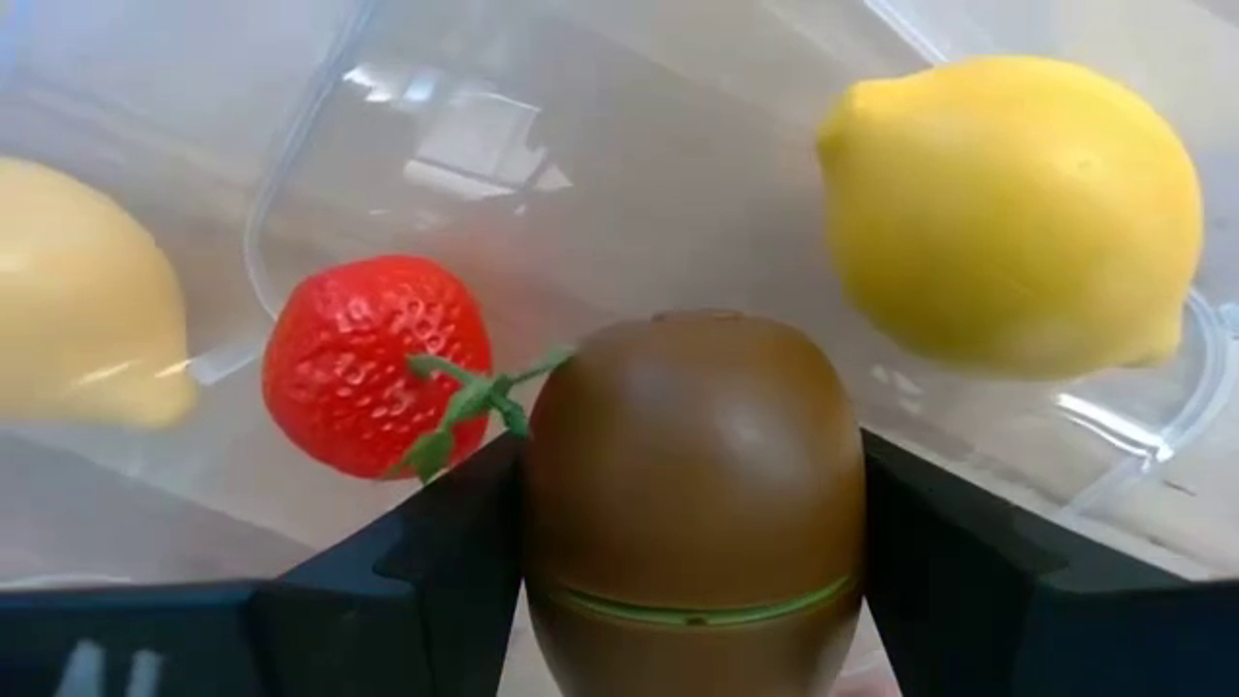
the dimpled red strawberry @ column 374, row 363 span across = 0.037 m.
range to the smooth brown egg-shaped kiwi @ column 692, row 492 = 0.075 m.
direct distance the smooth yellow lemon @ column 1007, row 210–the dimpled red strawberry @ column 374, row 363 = 0.090 m.
